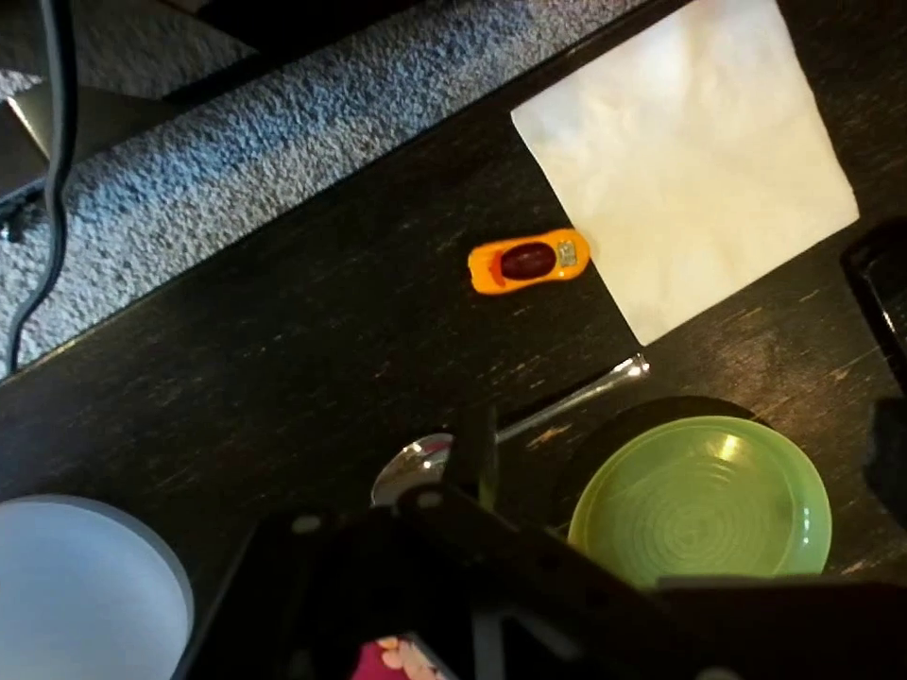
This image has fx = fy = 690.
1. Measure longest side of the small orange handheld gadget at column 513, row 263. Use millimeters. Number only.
73
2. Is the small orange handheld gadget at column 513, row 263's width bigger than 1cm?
Yes.
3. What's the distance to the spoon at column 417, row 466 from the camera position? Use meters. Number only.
0.452
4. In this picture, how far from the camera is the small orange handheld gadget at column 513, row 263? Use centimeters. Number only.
41.4
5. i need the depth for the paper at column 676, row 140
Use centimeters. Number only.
41.9
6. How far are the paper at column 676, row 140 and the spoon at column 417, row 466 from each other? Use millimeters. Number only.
263
